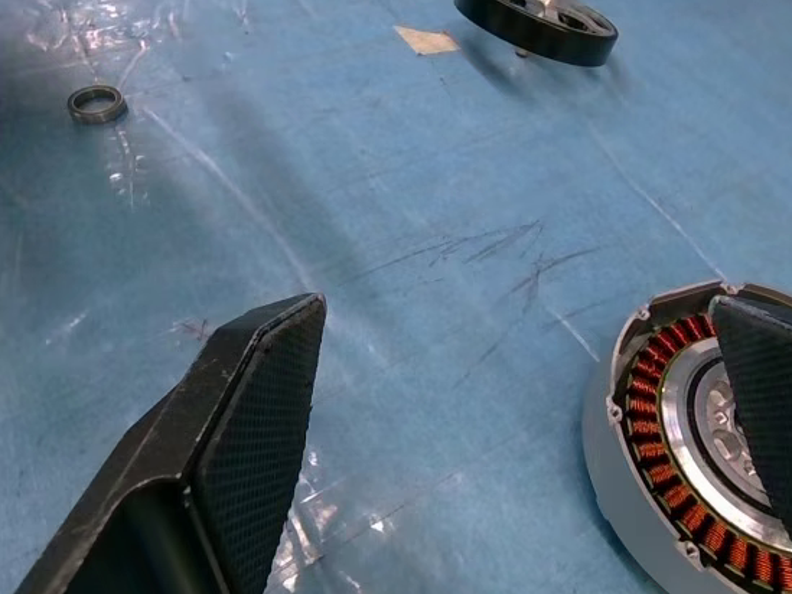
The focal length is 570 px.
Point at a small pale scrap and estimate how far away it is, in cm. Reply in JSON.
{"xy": [424, 42], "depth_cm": 29.7}
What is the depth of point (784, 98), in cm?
31.8
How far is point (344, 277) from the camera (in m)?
0.20
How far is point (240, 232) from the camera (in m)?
0.20
